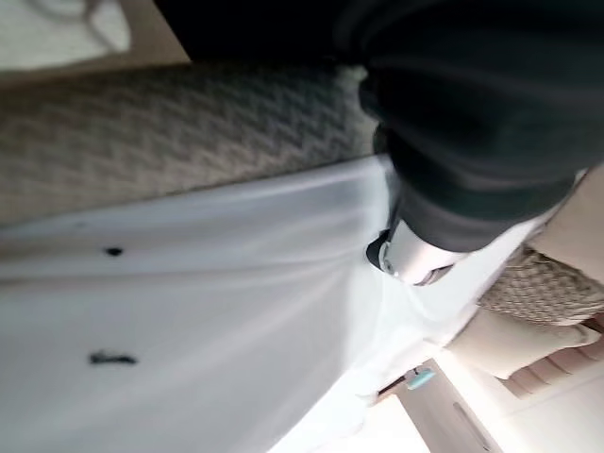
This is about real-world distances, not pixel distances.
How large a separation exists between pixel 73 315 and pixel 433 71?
6.45 inches

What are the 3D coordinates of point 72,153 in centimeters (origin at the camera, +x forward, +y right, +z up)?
(13.4, -10.8, 4.1)

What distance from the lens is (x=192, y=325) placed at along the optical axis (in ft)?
0.46

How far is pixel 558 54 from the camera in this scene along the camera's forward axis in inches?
2.78

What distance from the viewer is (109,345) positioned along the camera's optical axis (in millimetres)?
116

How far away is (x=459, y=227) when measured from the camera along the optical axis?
12.4cm

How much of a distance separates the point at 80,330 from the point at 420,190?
0.14 meters

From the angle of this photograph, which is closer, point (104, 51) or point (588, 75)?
point (588, 75)

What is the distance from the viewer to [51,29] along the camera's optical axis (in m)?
0.14

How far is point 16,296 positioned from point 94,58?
0.13 m

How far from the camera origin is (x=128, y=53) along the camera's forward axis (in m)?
0.16

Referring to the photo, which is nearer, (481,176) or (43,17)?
(481,176)

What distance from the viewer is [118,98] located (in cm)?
13.4

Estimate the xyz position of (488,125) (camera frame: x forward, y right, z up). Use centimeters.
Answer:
(7.9, 4.8, 3.1)

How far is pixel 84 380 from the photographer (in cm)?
10.8

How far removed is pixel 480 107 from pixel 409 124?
22 millimetres

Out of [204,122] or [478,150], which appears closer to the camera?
[478,150]
